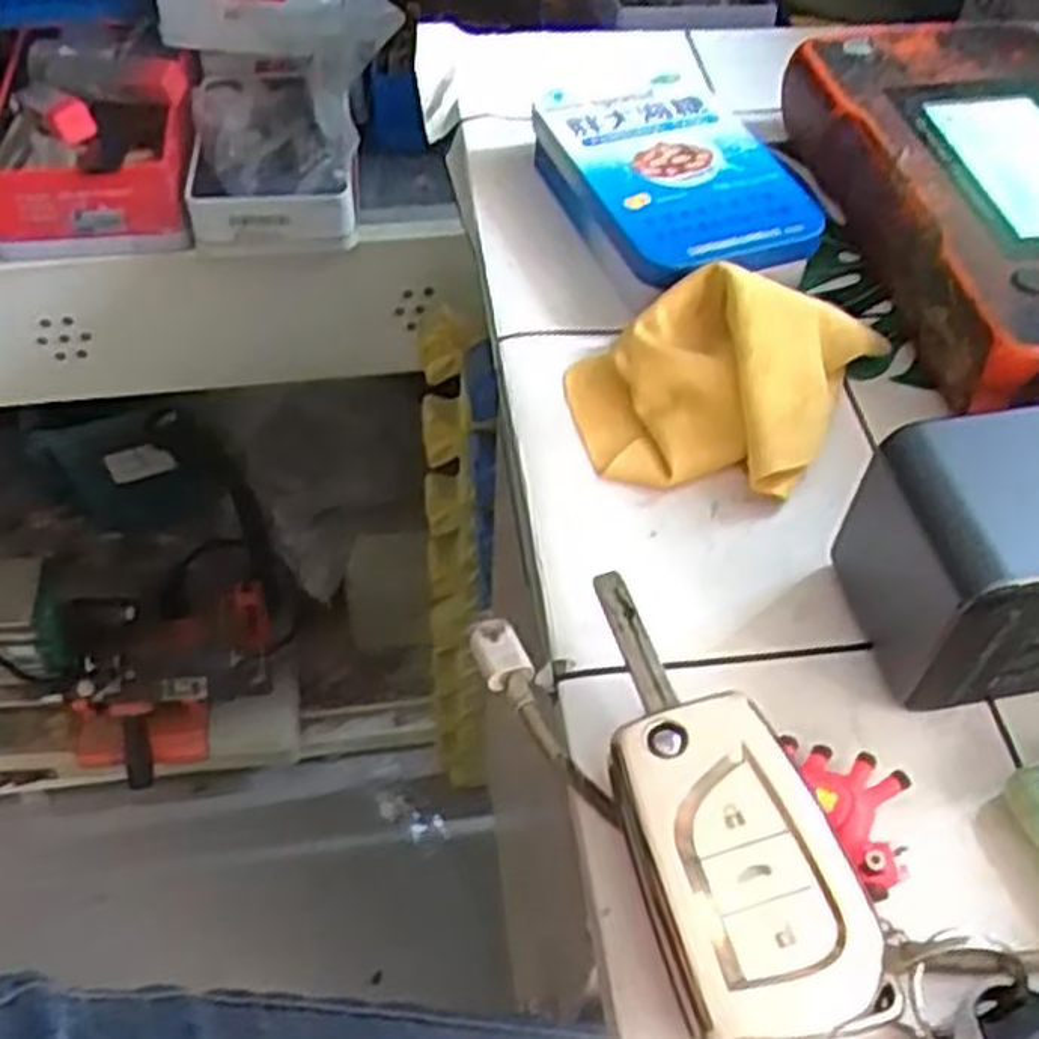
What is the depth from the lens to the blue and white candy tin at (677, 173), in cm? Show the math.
Opposite edges: (546, 184), (806, 186)
Actual size parallel to the image plane ≈ 8.6 cm
Size in the image = √((806 − 546)² + (186 − 184)²) = 260 px
Focal length ≈ 1080 px
Distance from the camera = focal length × actual size / size in the image = 1080 × 8.6 / 260 = 35.7 cm
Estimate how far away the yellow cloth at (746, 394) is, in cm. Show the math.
Opposite edges: (587, 356), (878, 356)
Actual size parallel to the image plane ≈ 8.1 cm
Size in the image = 878 − 587 = 291 px
Distance from the camera = focal length × actual size / size in the image = 1080 × 8.1 / 291 = 30.1 cm
